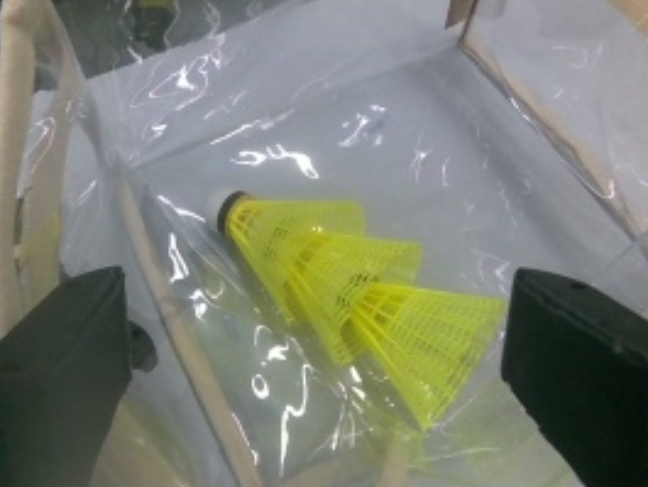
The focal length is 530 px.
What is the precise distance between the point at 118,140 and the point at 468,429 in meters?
0.257

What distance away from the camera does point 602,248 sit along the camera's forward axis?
297 millimetres

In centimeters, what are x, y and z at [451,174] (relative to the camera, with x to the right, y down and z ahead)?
(7.2, -3.9, 31.6)

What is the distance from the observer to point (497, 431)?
0.832 ft

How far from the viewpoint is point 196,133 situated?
325 mm

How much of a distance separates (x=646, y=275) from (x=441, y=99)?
0.491 feet

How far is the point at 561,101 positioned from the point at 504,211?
0.085 meters

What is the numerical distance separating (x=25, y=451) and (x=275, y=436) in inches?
7.60

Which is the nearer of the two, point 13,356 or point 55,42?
point 13,356

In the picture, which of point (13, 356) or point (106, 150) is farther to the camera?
point (106, 150)

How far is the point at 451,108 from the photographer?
337 millimetres

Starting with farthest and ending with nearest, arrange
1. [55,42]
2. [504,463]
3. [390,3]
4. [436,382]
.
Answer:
1. [390,3]
2. [504,463]
3. [436,382]
4. [55,42]

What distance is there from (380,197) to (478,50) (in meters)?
0.126

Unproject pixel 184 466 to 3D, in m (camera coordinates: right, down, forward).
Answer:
(-0.065, 0.104, 0.240)

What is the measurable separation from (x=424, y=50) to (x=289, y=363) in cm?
22.3

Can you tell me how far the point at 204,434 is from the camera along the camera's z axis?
0.246 metres

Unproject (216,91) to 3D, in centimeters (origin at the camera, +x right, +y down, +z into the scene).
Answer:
(-7.0, -9.7, 33.9)

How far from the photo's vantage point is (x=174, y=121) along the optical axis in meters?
0.329

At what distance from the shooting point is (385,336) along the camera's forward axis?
0.230m

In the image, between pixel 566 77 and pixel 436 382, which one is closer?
pixel 436 382

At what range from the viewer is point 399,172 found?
0.315 meters

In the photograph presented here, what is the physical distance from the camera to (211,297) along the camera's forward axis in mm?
273

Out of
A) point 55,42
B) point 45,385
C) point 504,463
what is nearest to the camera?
point 45,385
